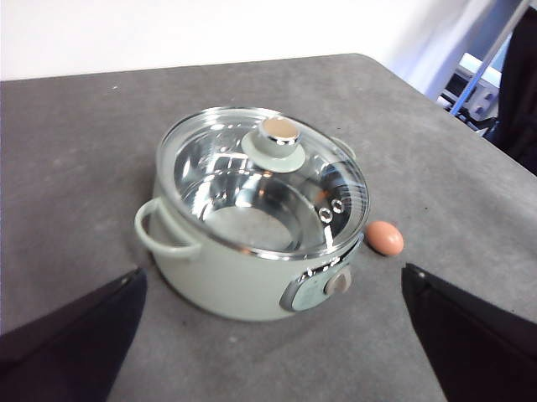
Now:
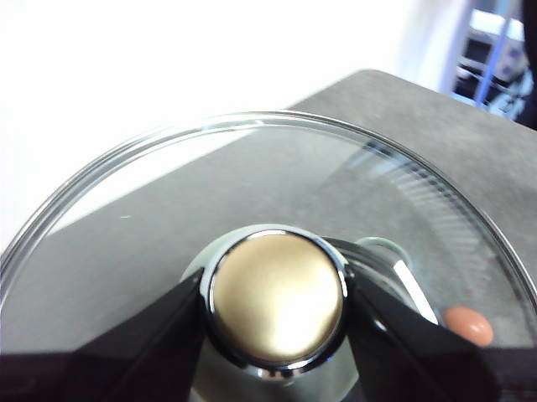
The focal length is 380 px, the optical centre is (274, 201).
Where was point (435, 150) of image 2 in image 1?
[399, 126]
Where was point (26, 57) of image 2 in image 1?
out of view
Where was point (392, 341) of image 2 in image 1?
on the gripper
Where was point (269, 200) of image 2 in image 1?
hidden
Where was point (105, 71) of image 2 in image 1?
out of view
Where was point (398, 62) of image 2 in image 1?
[391, 63]
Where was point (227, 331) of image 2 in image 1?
moved
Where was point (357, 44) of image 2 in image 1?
[361, 28]
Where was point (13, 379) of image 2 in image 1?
on the gripper
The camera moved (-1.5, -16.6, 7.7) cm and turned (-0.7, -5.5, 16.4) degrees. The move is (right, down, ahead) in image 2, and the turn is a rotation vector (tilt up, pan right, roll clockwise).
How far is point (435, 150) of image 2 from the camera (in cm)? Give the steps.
In image 1: (399, 126)
Lens distortion: small
Without the rotation = (399, 126) rotated by (0.7, 5.5, -16.4) degrees = (412, 80)
Disparity in y = 80 − 150 = -70 px
Pixels from centre = 80 − 201 = -121 px
Depth = (focal length × move down − pixels from centre × move ahead) / disparity = (380 × (-16.6) − (-121) × 7.7) / (-70) = (-6308 − (-931.7)) / (-70) = -5376.3 / (-70) = 76.8 cm
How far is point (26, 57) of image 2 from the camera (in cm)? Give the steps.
In image 1: out of view, so can't triangulate
Estimated depth ≈ 47.7 cm
